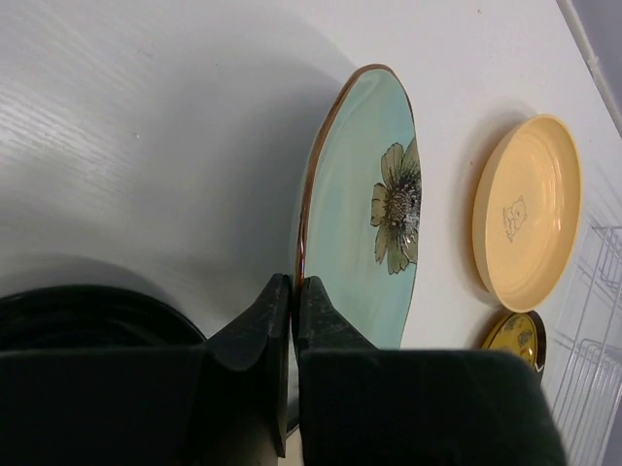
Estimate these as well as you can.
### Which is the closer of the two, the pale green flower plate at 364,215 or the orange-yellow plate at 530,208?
pale green flower plate

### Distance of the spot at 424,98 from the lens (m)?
0.298

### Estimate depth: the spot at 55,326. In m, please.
0.164

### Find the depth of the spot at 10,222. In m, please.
0.159

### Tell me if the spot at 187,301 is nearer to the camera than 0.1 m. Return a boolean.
false

